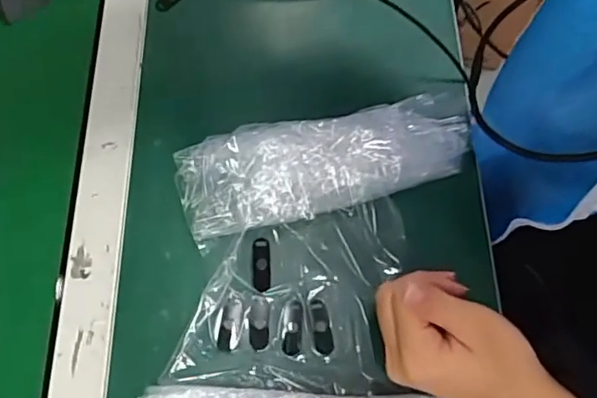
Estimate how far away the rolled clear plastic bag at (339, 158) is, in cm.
44.1
